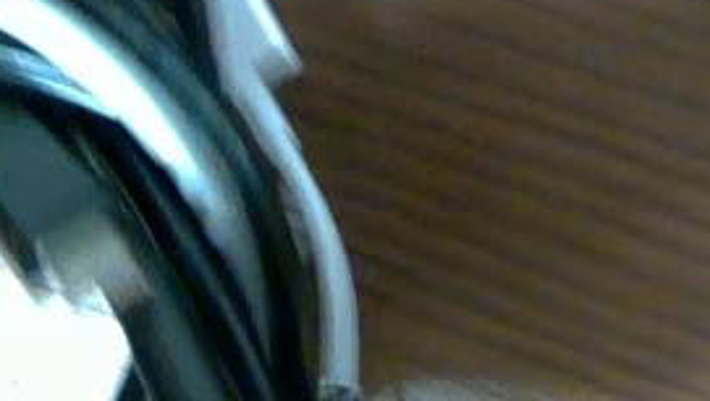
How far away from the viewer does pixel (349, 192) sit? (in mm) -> 103mm.
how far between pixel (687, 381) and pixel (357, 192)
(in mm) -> 44mm.
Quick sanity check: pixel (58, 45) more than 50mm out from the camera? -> Yes.
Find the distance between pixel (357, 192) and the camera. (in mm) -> 103mm.
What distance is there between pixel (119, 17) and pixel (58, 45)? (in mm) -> 7mm.
